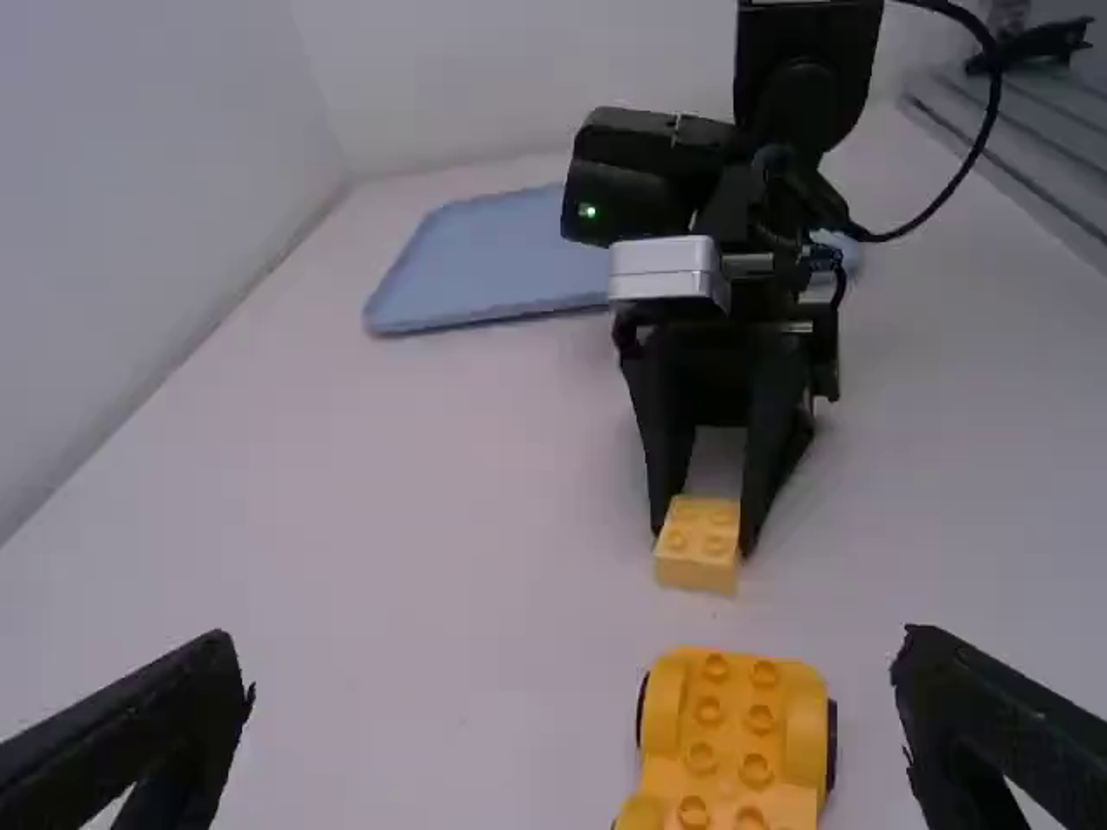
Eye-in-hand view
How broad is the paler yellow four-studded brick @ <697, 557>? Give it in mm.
33 mm
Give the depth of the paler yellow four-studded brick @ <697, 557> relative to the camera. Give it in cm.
27.5 cm
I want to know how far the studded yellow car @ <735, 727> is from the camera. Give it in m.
0.212 m
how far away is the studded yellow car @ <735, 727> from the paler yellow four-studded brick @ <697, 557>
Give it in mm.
75 mm
